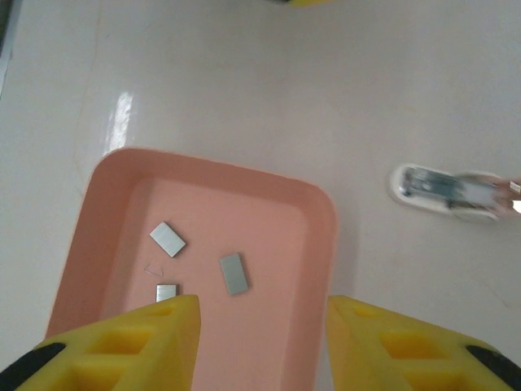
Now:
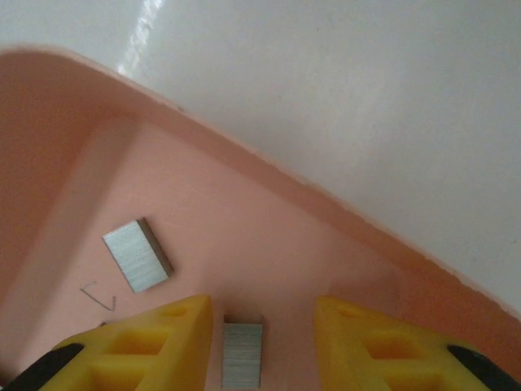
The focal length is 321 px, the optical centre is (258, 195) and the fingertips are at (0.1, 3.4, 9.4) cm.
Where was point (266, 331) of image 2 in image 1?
[244, 258]
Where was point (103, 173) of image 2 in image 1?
[143, 207]
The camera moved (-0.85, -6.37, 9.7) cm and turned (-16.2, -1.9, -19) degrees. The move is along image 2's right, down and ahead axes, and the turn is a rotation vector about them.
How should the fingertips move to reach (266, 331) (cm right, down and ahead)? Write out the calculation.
Match in image 1: (244, 258)
Lens distortion: small
Corrected for the turn = (244, 258) rotated by (16.2, 1.9, 19) degrees = (250, 162)
Disparity in y = 162 − 331 = -169 px
Pixels from centre = 162 − 195 = -33 px
Depth = (focal length × move down − pixels from centre × move ahead) / disparity = (321 × (-6.37) − (-33) × 9.7) / (-169) = (-2044.77 − (-320.1)) / (-169) = -1724.67 / (-169) = 10.2 cm
Right of the camera = (x − centre x) × depth / focal length = (266 − 258) × 10.2 / 321 = 0.3 cm
Down from the camera = (y − centre y) × depth / focal length = (331 − 195) × 10.2 / 321 = 4.3 cm
Offset = (right, down, depth) − fingertips = (0.3, 4.3, 10.2) − (0.1, 3.4, 9.4) = (0.2, 0.9, 0.8) cm
Between the fingers? maybe
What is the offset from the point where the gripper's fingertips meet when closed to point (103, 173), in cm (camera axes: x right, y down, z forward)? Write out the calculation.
Match in image 1: (143, 207)
Lens distortion: small
Corrected for the turn = (143, 207) rotated by (16.2, 1.9, 19) degrees = (167, 78)
Disparity in y = 78 − 173 = -95 px
Pixels from centre = 78 − 195 = -117 px
Depth = (focal length × move down − pixels from centre × move ahead) / disparity = (321 × (-6.37) − (-117) × 9.7) / (-95) = (-2044.77 − (-1134.9)) / (-95) = -909.87 / (-95) = 9.6 cm
Right of the camera = (x − centre x) × depth / focal length = (103 − 258) × 9.6 / 321 = -4.6 cm
Down from the camera = (y − centre y) × depth / focal length = (173 − 195) × 9.6 / 321 = -0.7 cm
Offset = (right, down, depth) − fingertips = (-4.6, -0.7, 9.6) − (0.1, 3.4, 9.4) = (-4.7, -4.1, 0.2) cm
Between the fingers? no
